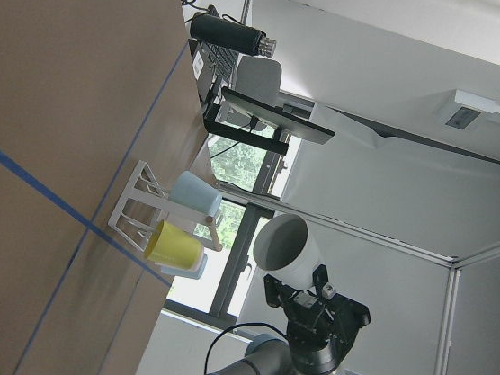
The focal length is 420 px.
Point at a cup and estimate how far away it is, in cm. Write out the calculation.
Position in the image: (172, 247)
Endpoints: (168, 265), (183, 231)
Size in the image = √((183 − 168)² + (265 − 231)²) = 37 px
Real size ≈ 6.4 cm
Depth = focal length × real size / size in the image = 420 × 6.4 / 37 = 72.6 cm
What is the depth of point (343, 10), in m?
2.34
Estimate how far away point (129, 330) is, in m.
1.08
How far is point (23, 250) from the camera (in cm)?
51.7
